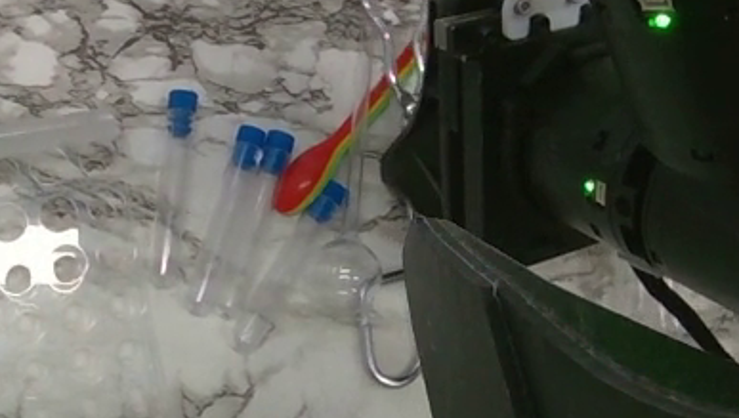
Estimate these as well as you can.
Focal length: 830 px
camera proximity the surface at column 659, row 79 vs the surface at column 484, row 220: surface at column 659, row 79
real distance the surface at column 350, row 380 to the surface at column 218, row 52 (centimeters): 15.6
sensor-to-surface at column 350, row 380 distance (centimeters): 36.6
the surface at column 218, row 52 depth estimate (centimeters): 36.8
